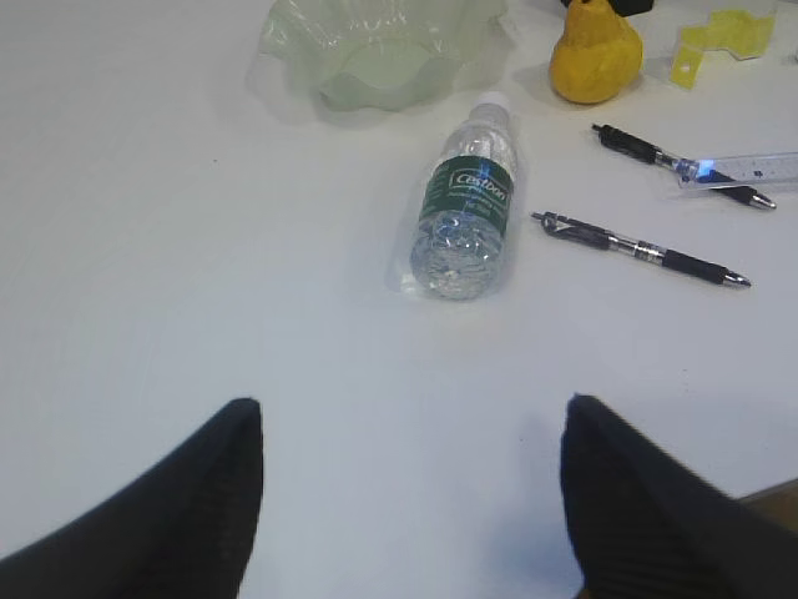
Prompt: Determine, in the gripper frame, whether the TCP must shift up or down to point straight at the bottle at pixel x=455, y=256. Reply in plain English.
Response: In the gripper's own frame, the vertical direction toward the bottle at pixel x=455, y=256 is down.

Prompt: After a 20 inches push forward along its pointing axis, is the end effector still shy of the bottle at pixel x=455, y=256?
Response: nope

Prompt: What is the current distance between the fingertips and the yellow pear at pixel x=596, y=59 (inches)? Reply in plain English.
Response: Straight-line range from the fingertips to the yellow pear at pixel x=596, y=59: 17.6 inches.

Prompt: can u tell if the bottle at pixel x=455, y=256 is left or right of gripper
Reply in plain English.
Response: To bring the tool in line with the bottle at pixel x=455, y=256, nudge it right.

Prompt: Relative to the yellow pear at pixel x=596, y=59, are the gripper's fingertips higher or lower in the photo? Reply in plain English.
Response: In the photo, the gripper's fingertips appear lower than the yellow pear at pixel x=596, y=59.

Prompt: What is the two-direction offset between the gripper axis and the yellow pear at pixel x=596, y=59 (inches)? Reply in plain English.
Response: To line the gripper up with the yellow pear at pixel x=596, y=59 in its own frame, it should move 5.9 inches to the right and 2.3 inches up.

